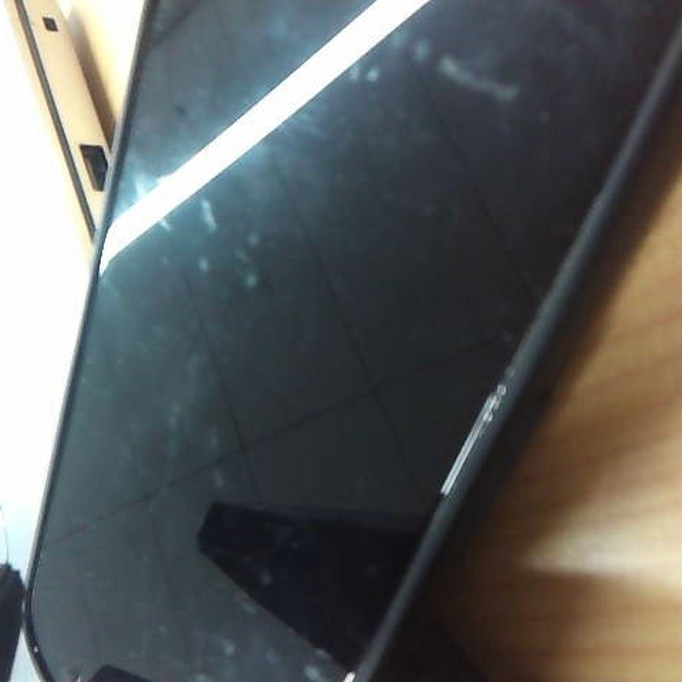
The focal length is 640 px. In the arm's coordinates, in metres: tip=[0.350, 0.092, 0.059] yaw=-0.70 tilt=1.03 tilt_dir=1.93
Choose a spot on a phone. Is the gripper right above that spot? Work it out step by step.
Phone: pixel (365, 195)
Where the gripper would land: (202, 590)
Gap right in the image ≈ 0.024 m
Gap up in the image ≈ 0.055 m
Image right, in the arm's axes = (cos(yaw), sin(yaw)) = (cos(-0.70), sin(-0.70)) = (0.765, -0.644)
Image up, in the arm's axes = (-sin(yaw), cos(yaw)) = (0.644, 0.765)
Move = gap right · image right + gap up · image up = 0.024 · (0.765, -0.644) + 0.055 · (0.644, 0.765) = (0.054, 0.027) m
Target = tip + move = (0.350, 0.092) + (0.054, 0.027) = (0.404, 0.119) m
Length of the move = √(0.054² + 0.027²) = 0.060 m
Lined up (within 0.02 m)? 0.060 ≥ 0.02, so no
